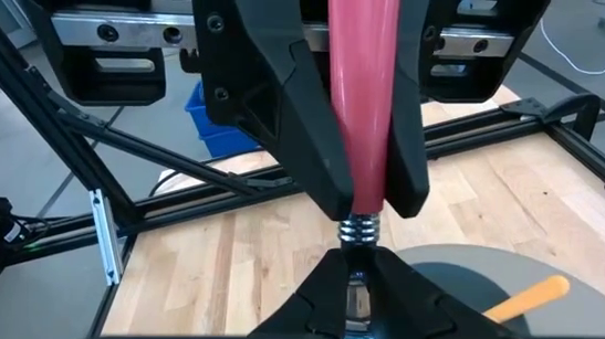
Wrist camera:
the coiled collar width (real):
0.4 in
distant one of the coiled collar, the orange stick:
the orange stick
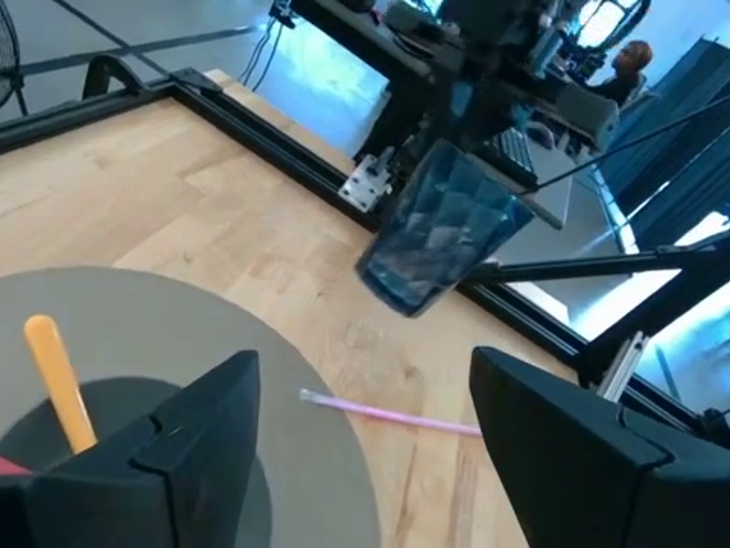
the tumbler width (real):
2.9 in
